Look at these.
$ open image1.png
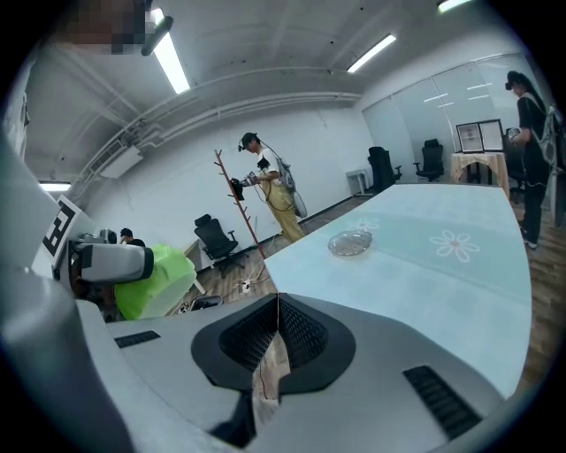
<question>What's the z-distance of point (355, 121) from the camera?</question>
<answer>10.1 feet.</answer>
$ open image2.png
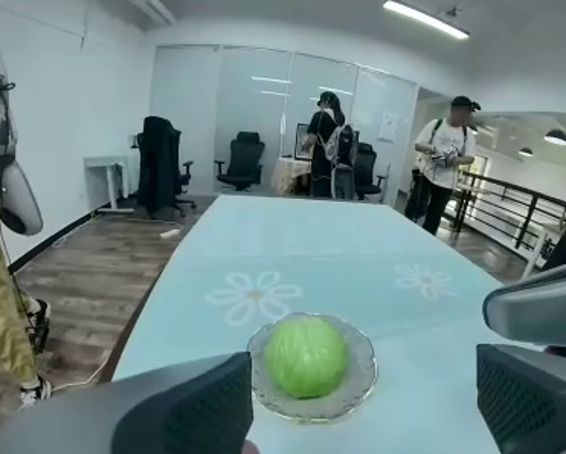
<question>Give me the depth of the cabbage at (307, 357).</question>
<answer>0.7 feet.</answer>
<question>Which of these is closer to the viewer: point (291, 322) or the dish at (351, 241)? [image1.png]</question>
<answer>Point (291, 322).</answer>
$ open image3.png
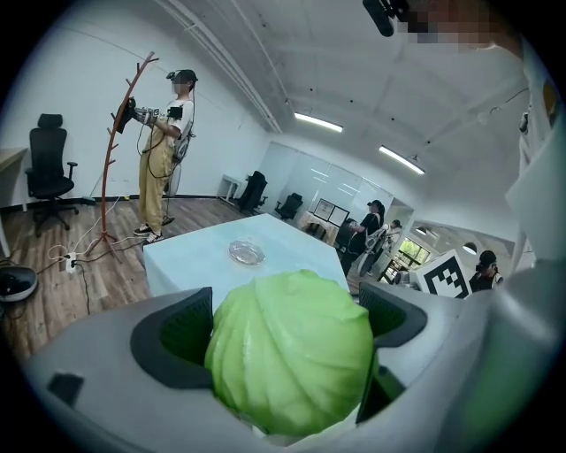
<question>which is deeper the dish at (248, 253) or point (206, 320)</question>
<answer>The dish at (248, 253).</answer>
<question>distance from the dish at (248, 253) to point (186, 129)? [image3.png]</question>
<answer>4.5 feet.</answer>
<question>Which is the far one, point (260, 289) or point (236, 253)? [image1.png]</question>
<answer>Point (236, 253).</answer>
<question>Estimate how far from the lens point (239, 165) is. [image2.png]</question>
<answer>11.8 feet.</answer>
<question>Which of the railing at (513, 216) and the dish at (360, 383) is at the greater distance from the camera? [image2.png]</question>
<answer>The railing.</answer>
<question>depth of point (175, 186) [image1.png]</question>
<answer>7.9 feet.</answer>
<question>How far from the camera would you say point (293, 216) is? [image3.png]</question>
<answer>13.0 feet.</answer>
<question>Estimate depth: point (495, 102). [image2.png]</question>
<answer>8.9 feet.</answer>
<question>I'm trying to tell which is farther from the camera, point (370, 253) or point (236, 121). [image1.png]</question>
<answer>Point (236, 121).</answer>
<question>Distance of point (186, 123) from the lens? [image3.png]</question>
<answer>3.0 feet.</answer>
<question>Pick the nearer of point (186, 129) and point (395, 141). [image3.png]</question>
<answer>Point (186, 129).</answer>
